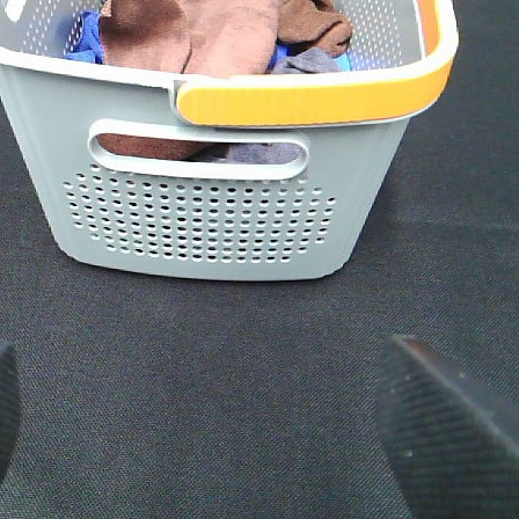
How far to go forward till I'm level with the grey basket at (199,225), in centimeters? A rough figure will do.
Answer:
25
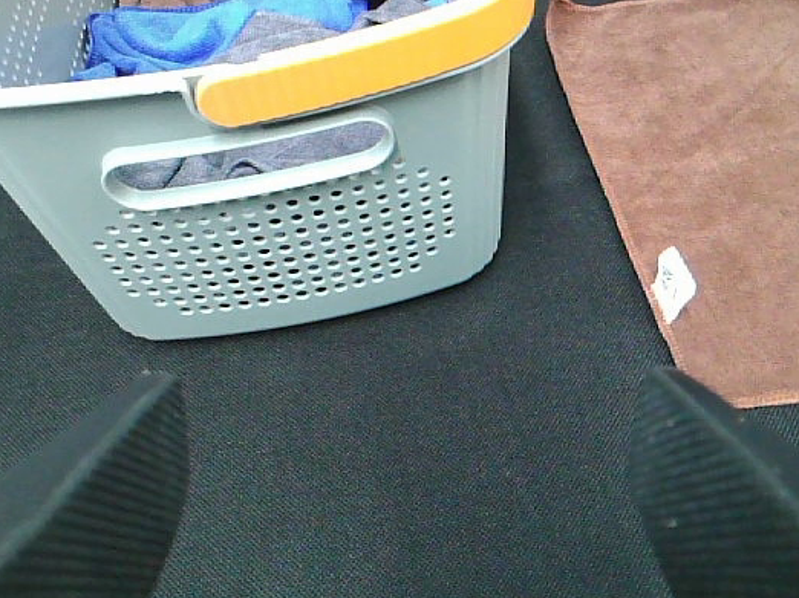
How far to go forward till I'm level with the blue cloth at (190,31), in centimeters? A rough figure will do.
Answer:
40
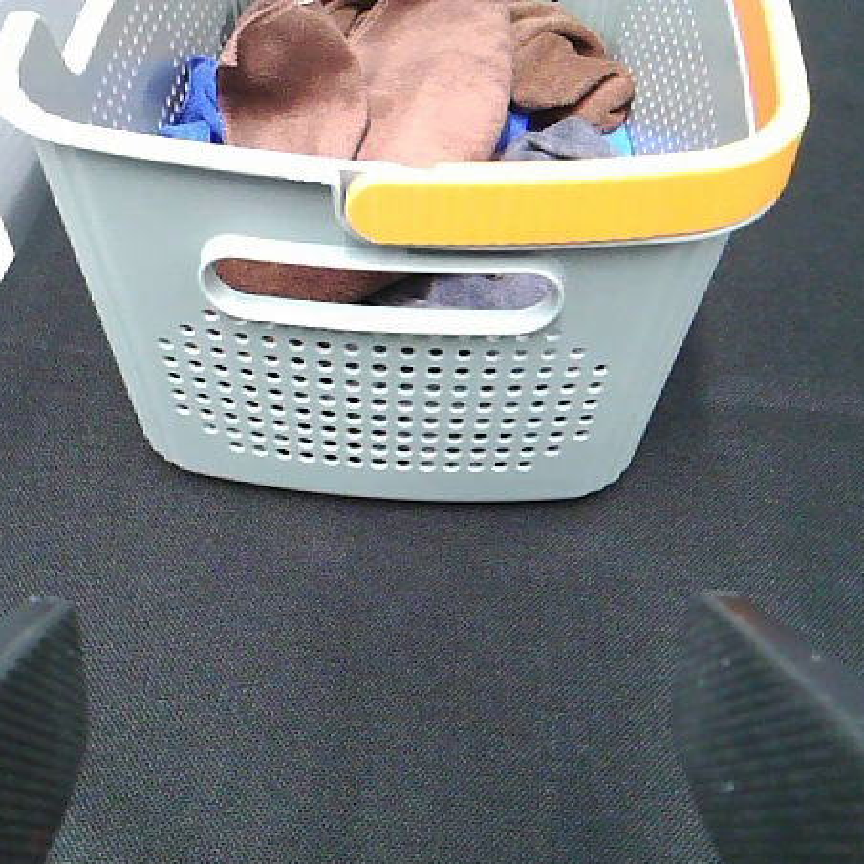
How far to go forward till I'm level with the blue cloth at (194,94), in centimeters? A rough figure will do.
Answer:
43
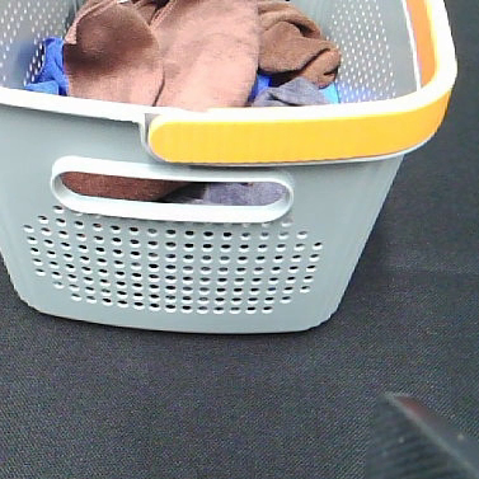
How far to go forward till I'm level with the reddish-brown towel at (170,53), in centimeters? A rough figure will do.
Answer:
42
